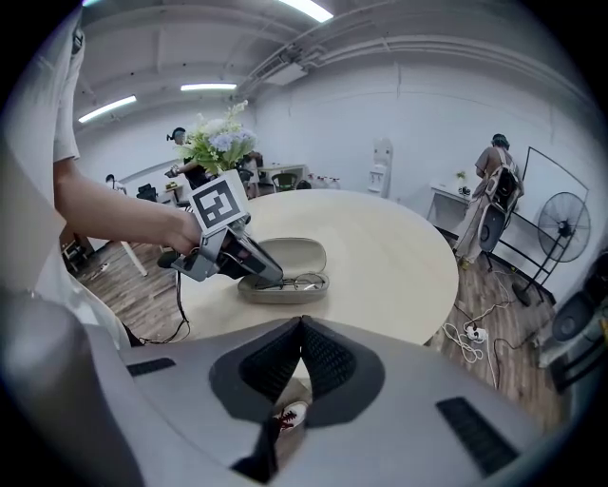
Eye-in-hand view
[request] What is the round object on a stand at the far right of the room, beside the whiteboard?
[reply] A fan
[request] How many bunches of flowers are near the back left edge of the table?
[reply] One
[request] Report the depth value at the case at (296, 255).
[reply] Roughly 0.333 meters.
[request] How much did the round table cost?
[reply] I can't tell the table's price from the photo.
